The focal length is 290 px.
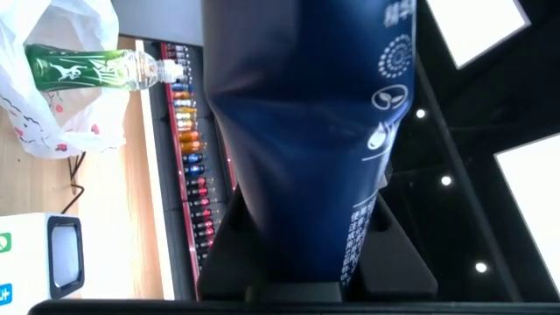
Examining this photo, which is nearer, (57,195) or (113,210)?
(57,195)

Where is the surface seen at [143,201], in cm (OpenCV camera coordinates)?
(-34.5, 11.3, 72.5)

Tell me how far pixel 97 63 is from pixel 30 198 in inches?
8.97

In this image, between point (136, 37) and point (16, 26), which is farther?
point (136, 37)

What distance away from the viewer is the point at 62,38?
48.2 centimetres

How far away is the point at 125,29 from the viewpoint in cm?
76.0

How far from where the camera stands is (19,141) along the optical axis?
412 millimetres

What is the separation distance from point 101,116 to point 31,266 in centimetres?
37.2

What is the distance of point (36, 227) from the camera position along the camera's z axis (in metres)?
0.284

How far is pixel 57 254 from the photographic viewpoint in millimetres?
309

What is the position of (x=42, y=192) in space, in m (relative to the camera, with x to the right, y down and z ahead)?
(-0.396, 0.059, 0.478)

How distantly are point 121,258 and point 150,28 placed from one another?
62.1 cm

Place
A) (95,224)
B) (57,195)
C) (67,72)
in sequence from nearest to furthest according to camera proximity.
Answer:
(67,72)
(57,195)
(95,224)

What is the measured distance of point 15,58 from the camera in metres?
0.289

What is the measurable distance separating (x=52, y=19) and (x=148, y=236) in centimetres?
48.1

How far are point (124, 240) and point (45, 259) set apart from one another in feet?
1.423

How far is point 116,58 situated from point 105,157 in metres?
0.359

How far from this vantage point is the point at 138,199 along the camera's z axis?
0.724 metres

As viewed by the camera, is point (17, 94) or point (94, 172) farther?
point (94, 172)

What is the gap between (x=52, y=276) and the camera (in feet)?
0.952

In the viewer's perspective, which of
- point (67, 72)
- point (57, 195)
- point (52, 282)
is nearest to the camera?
point (52, 282)

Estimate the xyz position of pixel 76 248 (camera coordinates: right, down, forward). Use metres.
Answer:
(-0.258, 0.116, 0.363)

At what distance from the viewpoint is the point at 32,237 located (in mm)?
280
